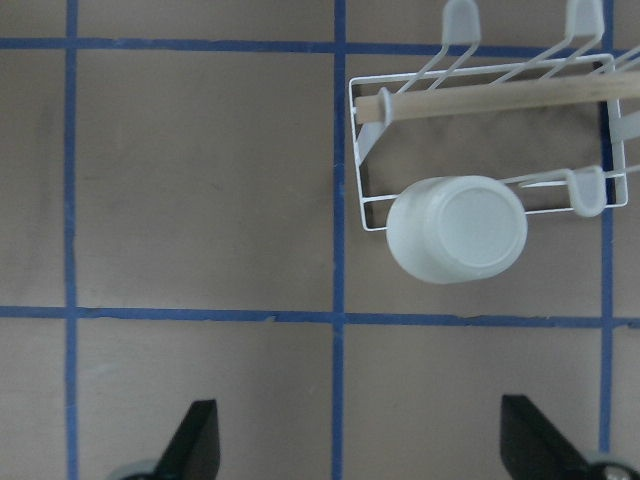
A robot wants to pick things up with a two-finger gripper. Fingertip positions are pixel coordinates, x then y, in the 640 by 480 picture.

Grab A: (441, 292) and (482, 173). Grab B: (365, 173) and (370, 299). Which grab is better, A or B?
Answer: A

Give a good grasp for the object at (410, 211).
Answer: [[451, 298], [455, 162]]

